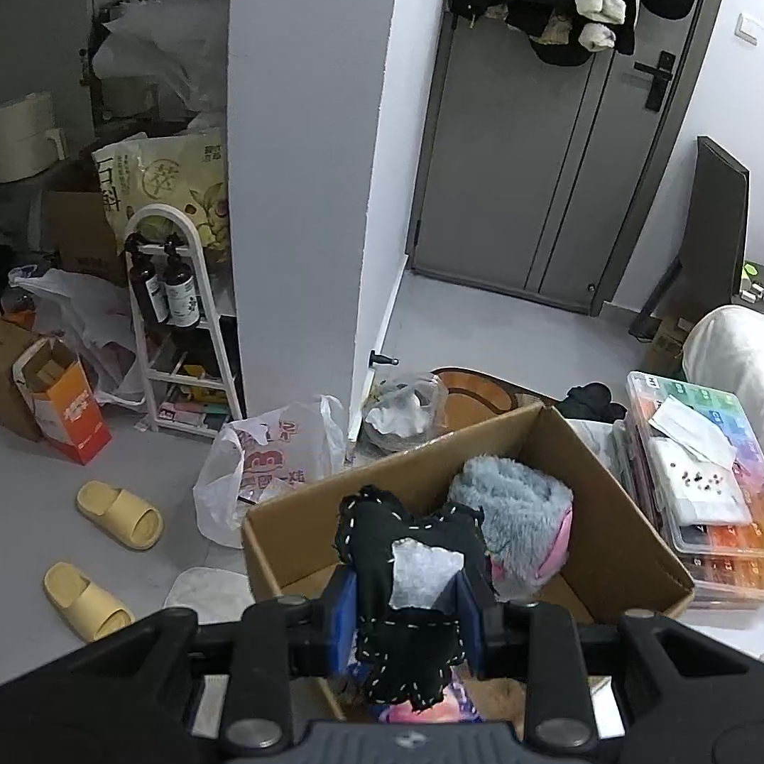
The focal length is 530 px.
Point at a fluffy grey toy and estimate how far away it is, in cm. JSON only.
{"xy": [522, 503], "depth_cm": 28.8}
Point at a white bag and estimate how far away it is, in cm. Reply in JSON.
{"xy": [294, 444], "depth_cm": 103.8}
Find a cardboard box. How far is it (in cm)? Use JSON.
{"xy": [50, 374], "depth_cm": 99.8}
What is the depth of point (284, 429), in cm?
102.0
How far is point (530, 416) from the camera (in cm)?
32.9
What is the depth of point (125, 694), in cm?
6.0
